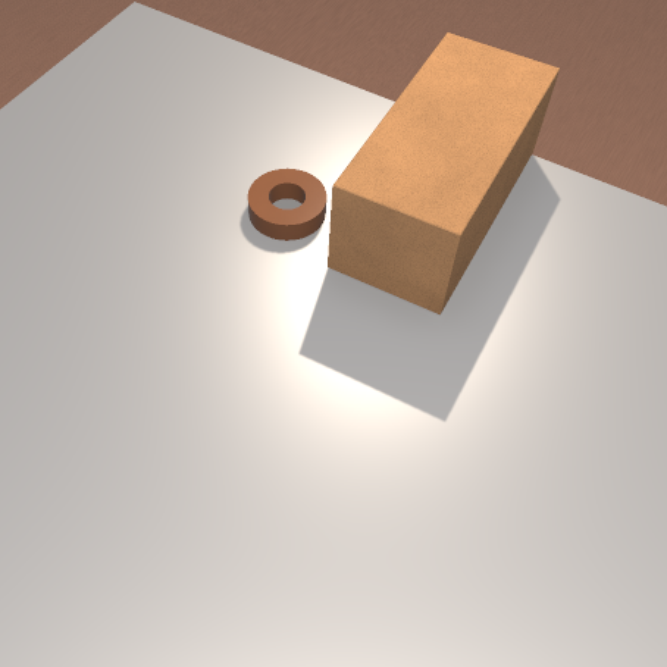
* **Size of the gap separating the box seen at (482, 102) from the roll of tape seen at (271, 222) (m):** 0.026 m
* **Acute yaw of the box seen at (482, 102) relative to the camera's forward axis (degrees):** 24 degrees
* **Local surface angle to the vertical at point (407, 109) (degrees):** 90 degrees
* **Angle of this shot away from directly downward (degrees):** 36 degrees
